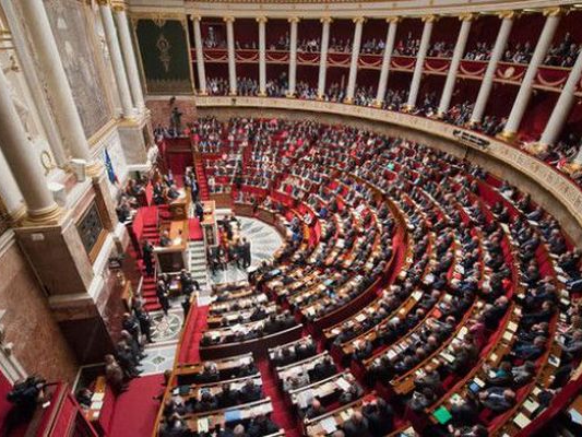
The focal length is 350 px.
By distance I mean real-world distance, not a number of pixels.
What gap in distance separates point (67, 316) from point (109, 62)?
1134cm

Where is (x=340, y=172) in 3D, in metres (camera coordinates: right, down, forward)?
(2.45, -2.33, 17.87)

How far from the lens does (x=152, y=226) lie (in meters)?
13.9

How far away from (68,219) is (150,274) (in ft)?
17.2

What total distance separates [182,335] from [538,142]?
14797 millimetres

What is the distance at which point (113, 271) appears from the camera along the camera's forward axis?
10.1 meters

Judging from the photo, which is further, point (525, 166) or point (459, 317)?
point (525, 166)

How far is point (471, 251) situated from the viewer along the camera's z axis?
10.5m

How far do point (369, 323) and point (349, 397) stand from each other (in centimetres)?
216

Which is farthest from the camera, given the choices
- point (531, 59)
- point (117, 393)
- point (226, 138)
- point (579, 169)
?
point (226, 138)

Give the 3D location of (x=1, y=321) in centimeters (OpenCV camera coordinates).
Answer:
(-520, 185, 622)

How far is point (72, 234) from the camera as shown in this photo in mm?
7850

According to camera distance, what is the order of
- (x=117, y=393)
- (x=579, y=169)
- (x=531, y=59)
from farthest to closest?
(x=531, y=59) > (x=579, y=169) > (x=117, y=393)

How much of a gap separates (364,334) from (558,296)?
424cm

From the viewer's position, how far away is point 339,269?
1166 centimetres

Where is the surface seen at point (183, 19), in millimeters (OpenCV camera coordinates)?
(-6343, -11781, 20789)

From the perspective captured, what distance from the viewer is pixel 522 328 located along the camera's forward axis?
7.61 meters

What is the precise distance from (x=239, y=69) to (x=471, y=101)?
15.9 meters

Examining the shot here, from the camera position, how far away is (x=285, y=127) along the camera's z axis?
916 inches

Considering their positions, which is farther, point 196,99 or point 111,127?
point 196,99

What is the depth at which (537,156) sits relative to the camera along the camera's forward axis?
12820mm

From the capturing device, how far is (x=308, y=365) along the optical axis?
309 inches
